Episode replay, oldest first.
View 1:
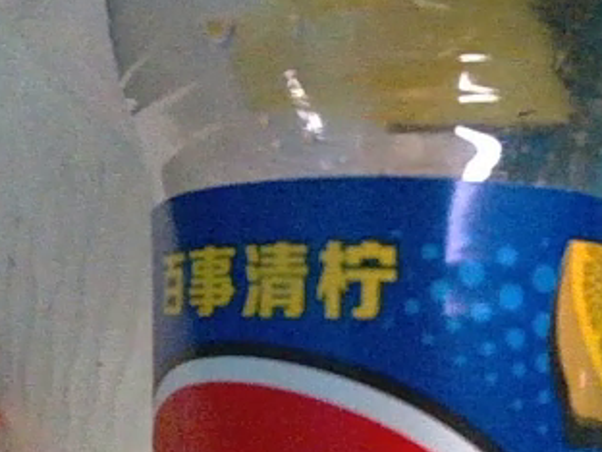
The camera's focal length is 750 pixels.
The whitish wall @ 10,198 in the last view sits 28.7 cm from the camera.
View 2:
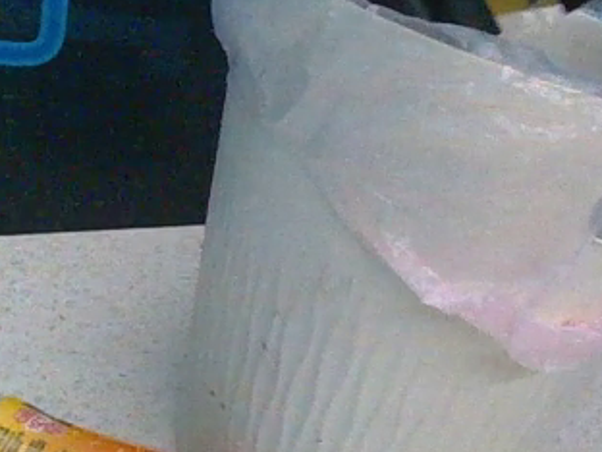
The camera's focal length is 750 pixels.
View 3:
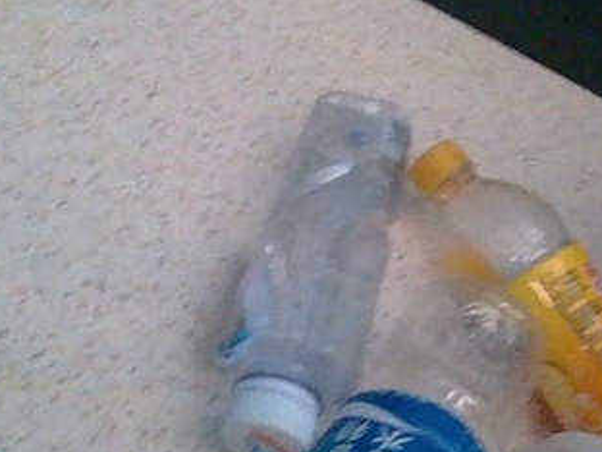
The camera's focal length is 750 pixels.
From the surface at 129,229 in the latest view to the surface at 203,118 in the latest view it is 8.2 cm.
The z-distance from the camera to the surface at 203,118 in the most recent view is 38.3 cm.
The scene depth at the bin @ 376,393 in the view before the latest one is 33.0 cm.
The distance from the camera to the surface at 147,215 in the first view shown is 26.1 cm.
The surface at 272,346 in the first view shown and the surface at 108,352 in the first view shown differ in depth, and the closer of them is the surface at 272,346 in the first view shown.
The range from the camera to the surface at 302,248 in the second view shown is 32.4 cm.
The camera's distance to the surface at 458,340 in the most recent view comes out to 28.9 cm.
